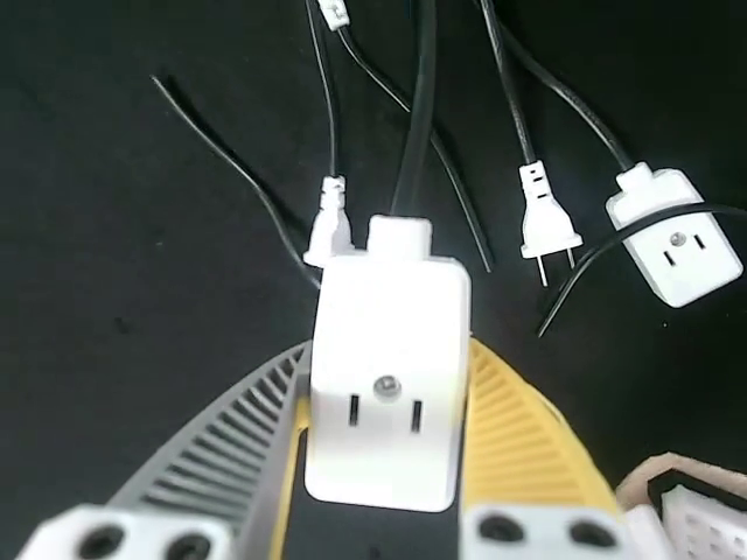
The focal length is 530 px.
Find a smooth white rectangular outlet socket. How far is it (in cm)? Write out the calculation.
Pixel: (390, 352)
Opposite edges: (311, 357), (466, 368)
Size in the image = √((466 - 311)² + (368 - 357)²) = 155 px
True size ≈ 3.4 cm
Depth = focal length × true size / size in the image = 530 × 3.4 / 155 = 11.6 cm
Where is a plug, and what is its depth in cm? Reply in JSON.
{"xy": [683, 256], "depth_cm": 20.8}
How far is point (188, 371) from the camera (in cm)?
27.3
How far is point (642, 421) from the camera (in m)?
0.24
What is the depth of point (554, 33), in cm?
21.2
